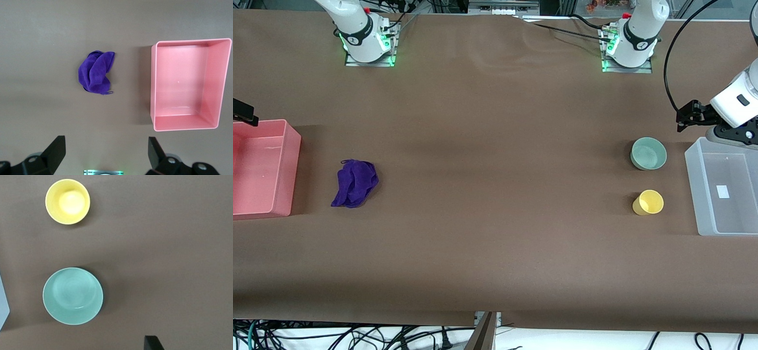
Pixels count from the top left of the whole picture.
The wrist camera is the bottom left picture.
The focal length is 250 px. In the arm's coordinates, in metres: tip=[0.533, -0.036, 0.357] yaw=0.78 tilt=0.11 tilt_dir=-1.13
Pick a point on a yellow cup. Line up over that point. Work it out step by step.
Yellow cup: pixel (67, 202)
Where the gripper would land: (88, 240)
Gap right in the image ≈ -0.041 m
Gap up in the image ≈ 0.080 m
Image right, in the arm's axes = (cos(yaw), sin(yaw)) = (cos(0.78), sin(0.78)) = (0.711, 0.703)
Image up, in the arm's axes = (-sin(yaw), cos(yaw)) = (-0.703, 0.711)
Move = gap right * image right + gap up * image up = -0.041 * (0.711, 0.703) + 0.080 * (-0.703, 0.711) = (-0.085, 0.028) m
Target = tip + move = (0.533, -0.036) + (-0.085, 0.028) = (0.448, -0.008) m
Distance to move = sqrt((-0.085)^2 + 0.028^2) = 0.089 m
Lined up before the move (within 0.02 m)? 0.089 >= 0.02, so no
